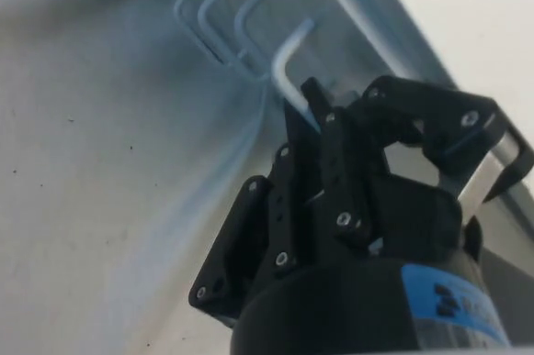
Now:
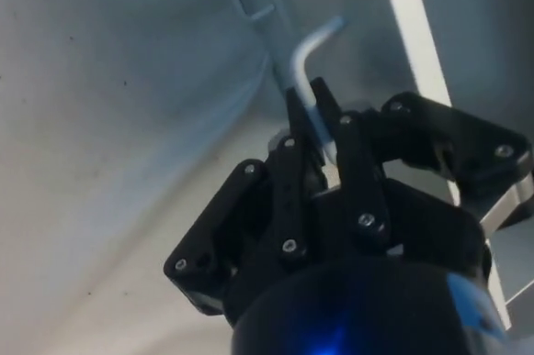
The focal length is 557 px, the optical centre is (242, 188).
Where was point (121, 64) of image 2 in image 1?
[122, 130]
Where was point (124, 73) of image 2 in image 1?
[127, 138]
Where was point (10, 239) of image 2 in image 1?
[62, 309]
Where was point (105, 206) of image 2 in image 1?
[141, 262]
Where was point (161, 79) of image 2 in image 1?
[164, 134]
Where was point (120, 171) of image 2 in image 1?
[147, 227]
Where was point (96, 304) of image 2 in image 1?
[157, 352]
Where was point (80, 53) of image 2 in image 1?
[81, 130]
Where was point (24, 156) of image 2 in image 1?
[54, 233]
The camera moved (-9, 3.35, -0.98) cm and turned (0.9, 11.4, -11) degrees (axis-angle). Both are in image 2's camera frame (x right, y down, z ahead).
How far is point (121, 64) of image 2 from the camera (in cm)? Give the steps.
In image 1: (122, 130)
Lens distortion: small
With the camera's turn undone = (122, 130) rotated by (-0.9, -11.4, 11) degrees = (14, 101)
Disparity in x = 14 - 121 = -107 px
Pixels from centre = 14 - 242 = -228 px
Depth = (focal length · move right - pixels from centre · move ahead) / disparity = (557 · (-9) - (-228) · (-0.98)) / (-107) = (-5013 - 223.44) / (-107) = -5236.44 / (-107) = 48.9 cm
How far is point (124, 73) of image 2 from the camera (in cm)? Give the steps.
In image 1: (127, 138)
Lens distortion: small
With the camera's turn undone = (127, 138) rotated by (-0.9, -11.4, 11) degrees = (18, 111)
Disparity in x = 18 - 124 = -106 px
Pixels from centre = 18 - 242 = -224 px
Depth = (focal length · move right - pixels from centre · move ahead) / disparity = (557 · (-9) - (-224) · (-0.98)) / (-106) = (-5013 - 219.52) / (-106) = -5232.52 / (-106) = 49.4 cm
